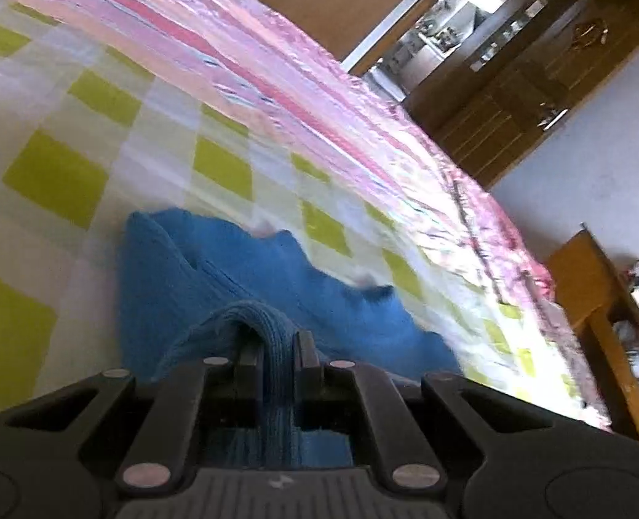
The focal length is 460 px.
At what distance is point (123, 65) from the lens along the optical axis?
362mm

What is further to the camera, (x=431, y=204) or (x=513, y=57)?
(x=513, y=57)

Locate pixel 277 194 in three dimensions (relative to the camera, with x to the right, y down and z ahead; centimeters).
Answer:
(-3.7, -5.7, 40.3)

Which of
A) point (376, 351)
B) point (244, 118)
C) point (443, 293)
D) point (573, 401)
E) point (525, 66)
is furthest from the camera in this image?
point (525, 66)

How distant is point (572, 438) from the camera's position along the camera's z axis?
0.219 ft

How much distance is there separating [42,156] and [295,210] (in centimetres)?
23.0

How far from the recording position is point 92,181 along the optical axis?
24.4 centimetres

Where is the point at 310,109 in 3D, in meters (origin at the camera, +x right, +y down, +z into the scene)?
(-0.011, -0.224, 0.662)

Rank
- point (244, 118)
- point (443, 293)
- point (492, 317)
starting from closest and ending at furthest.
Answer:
1. point (244, 118)
2. point (443, 293)
3. point (492, 317)

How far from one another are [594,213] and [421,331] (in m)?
2.172

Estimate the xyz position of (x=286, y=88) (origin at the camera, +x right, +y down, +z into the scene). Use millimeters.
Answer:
(-47, -254, 650)

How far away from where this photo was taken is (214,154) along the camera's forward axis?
0.370 m

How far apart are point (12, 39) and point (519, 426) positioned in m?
0.386

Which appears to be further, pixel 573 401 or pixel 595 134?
pixel 595 134

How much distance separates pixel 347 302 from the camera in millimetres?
350

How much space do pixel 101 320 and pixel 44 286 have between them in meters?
0.031

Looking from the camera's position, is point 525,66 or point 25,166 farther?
point 525,66

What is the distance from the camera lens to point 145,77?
0.378 meters

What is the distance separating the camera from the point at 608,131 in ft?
7.012

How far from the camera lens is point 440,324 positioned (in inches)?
18.77

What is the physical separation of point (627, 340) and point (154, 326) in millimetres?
1670

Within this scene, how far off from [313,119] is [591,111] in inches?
92.97

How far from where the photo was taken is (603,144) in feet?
7.050
